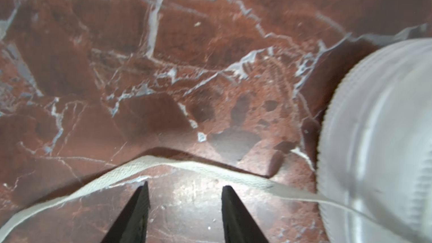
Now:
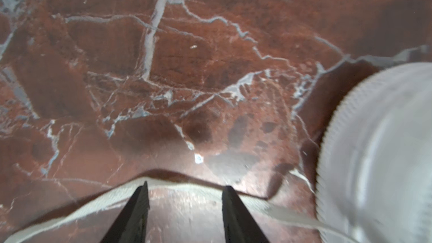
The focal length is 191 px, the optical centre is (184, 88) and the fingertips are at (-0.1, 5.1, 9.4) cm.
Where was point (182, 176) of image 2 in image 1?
[185, 154]
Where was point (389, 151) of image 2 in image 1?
[390, 121]
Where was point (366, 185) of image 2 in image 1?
[366, 157]
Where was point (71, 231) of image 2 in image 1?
[75, 210]
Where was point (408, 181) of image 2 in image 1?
[408, 148]
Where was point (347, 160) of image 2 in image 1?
[348, 134]
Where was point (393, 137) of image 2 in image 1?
[393, 107]
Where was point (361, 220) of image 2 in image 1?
[361, 191]
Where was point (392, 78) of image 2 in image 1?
[392, 52]
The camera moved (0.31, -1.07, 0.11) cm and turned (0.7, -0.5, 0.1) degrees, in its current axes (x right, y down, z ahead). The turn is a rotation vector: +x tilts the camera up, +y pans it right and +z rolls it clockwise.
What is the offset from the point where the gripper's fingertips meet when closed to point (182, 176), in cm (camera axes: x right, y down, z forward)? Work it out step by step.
Same point in image 1: (185, 154)
Lens distortion: small
With the camera's turn undone = (185, 154) rotated by (-0.7, 0.5, -0.1) degrees = (187, 157)
Shift in y = 157 - 176 = -19 px
Pixels from centre = 157 - 88 = 69 px
Depth = (focal length * move down - pixels from centre * move ahead) / shift = (191 * (-1.07) - 69 * 0.11) / (-19) = (-204.37 - 7.59) / (-19) = -211.96 / (-19) = 11.2 cm
Right of the camera ~ -0.1 cm
Down from the camera ~ 4.8 cm
From the fingertips = (right, down, depth) - fingertips = (-0.1, 4.8, 11.2) - (-0.1, 5.1, 9.4) = (0.0, -0.3, 1.8) cm
Between the fingers? no
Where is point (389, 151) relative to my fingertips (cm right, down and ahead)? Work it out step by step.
Same point in image 1: (390, 121)
Lens distortion: small
With the camera's turn undone = (390, 121) rotated by (-0.7, 0.5, -0.1) degrees = (394, 123)
Shift in y = 123 - 151 = -28 px
Pixels from centre = 123 - 88 = 35 px
Depth = (focal length * move down - pixels from centre * move ahead) / shift = (191 * (-1.07) - 35 * 0.11) / (-28) = (-204.37 - 3.85) / (-28) = -208.22 / (-28) = 7.4 cm
Right of the camera ~ 8.0 cm
Down from the camera ~ 2.3 cm
From the fingertips = (right, down, depth) - fingertips = (8.0, 2.3, 7.4) - (-0.1, 5.1, 9.4) = (8.1, -2.8, -2.0) cm
Between the fingers? no
